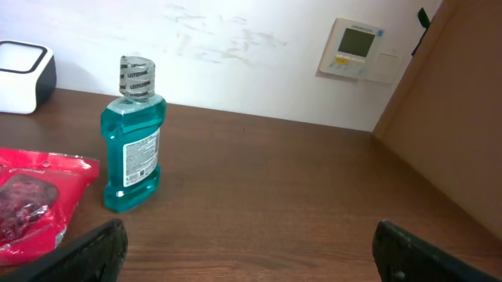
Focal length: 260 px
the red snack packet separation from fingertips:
10.8 inches
